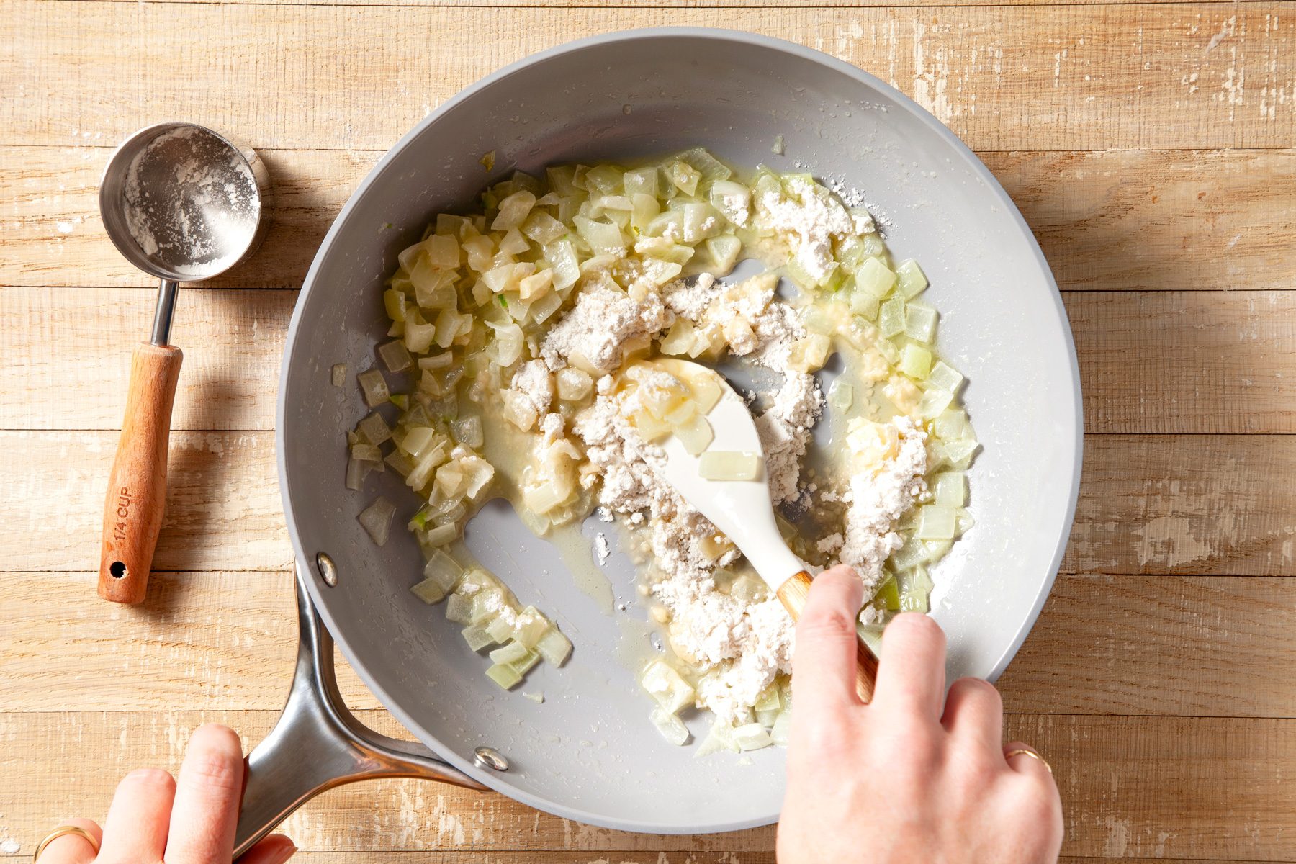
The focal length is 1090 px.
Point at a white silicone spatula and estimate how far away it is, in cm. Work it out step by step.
Pixel: (749, 510)
Opposite edges: (674, 363), (863, 700)
Size in the image = √((863 - 674)² + (700 - 363)²) = 386 px
Actual size ≈ 13.8 cm
Depth = focal length × actual size / size in the image = 1090 × 13.8 / 386 = 39.0 cm
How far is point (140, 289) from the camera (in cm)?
41.6
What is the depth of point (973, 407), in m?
0.409
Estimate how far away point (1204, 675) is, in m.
0.417
